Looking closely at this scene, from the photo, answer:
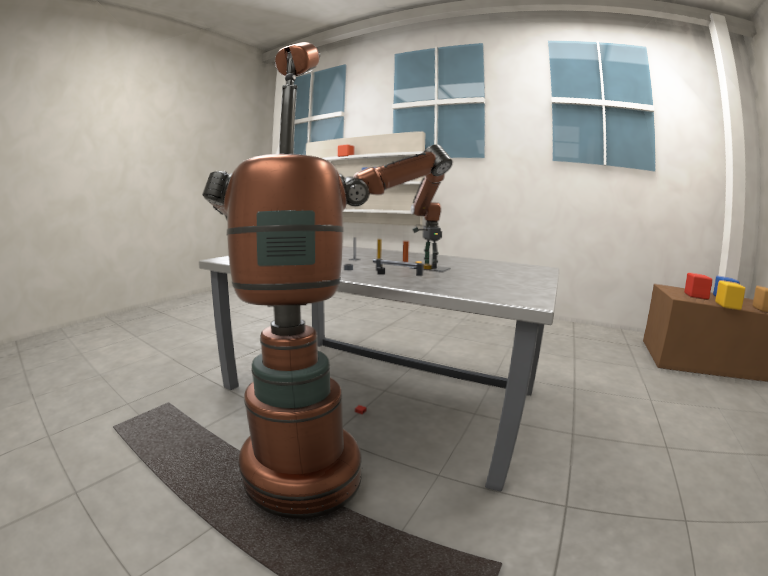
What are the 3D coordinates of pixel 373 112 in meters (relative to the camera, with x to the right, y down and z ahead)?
(-0.142, -2.370, 4.428)

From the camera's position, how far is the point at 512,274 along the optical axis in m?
1.721

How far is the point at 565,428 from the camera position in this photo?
1.758 metres

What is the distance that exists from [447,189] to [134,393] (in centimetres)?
382.5

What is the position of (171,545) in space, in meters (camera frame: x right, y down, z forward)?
(-0.783, 0.949, 0.909)

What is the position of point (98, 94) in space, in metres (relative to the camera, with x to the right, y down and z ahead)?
(-3.257, -2.208, 2.723)

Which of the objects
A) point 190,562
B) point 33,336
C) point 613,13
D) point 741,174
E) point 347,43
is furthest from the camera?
point 347,43

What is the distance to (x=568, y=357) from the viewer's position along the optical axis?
2.748 m

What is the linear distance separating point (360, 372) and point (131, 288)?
10.490 feet

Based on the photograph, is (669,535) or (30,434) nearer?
(669,535)

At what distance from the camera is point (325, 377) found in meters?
1.241

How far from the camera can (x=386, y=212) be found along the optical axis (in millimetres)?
4233

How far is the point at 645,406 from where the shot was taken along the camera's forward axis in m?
1.868

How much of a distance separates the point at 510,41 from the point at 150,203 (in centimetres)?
482.4

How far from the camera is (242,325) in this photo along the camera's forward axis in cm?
337.7

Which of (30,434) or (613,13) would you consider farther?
(613,13)

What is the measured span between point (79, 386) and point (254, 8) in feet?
15.041

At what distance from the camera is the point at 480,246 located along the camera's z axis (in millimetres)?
4110

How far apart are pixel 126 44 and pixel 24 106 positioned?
4.851ft

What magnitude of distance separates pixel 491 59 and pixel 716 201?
10.172 ft

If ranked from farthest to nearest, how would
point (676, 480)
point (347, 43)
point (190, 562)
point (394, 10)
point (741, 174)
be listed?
point (347, 43) > point (394, 10) > point (741, 174) > point (676, 480) > point (190, 562)

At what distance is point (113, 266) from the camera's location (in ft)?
11.079

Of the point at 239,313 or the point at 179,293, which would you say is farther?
the point at 179,293
